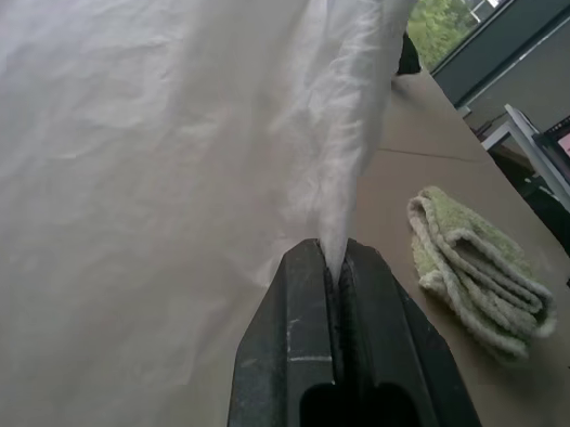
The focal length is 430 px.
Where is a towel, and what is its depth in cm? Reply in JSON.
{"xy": [471, 266], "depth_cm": 35.4}
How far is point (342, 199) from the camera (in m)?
0.089
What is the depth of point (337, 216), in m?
0.087
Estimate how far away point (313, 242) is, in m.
0.087
